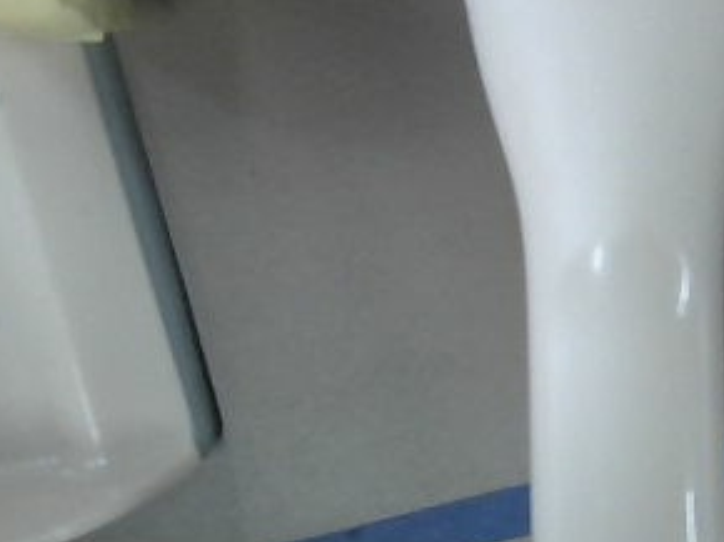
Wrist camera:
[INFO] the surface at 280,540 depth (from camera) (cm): 22
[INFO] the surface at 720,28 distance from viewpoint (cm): 12
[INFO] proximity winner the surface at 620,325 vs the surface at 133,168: surface at 620,325
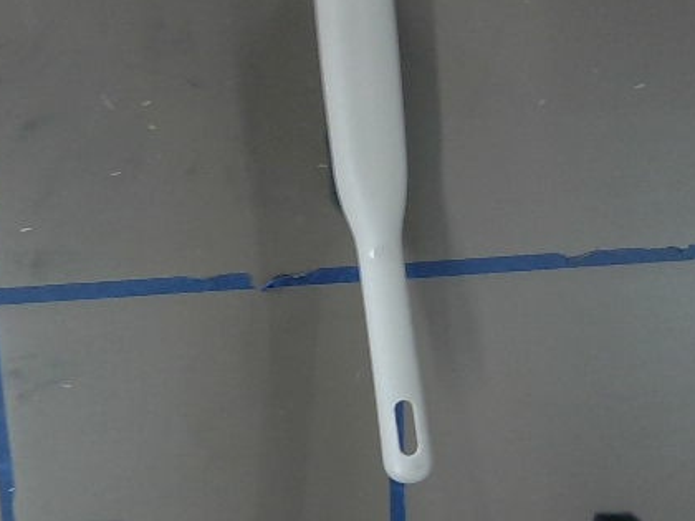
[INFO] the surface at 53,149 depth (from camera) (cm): 41
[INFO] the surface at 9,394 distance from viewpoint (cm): 43
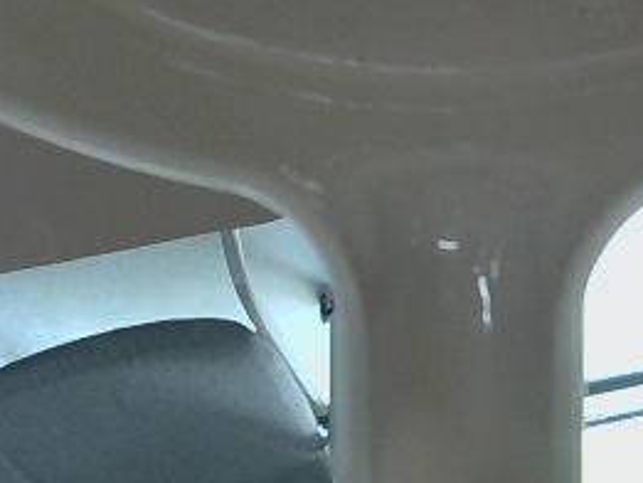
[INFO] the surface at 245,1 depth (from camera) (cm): 19
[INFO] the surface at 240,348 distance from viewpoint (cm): 124
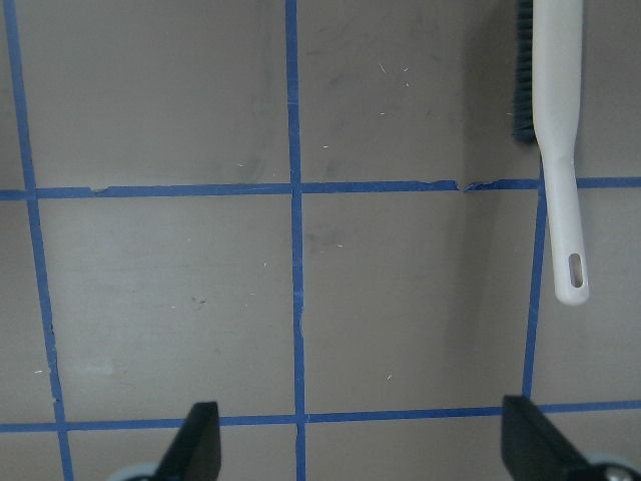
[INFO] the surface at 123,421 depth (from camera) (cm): 47
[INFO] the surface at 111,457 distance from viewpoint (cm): 48
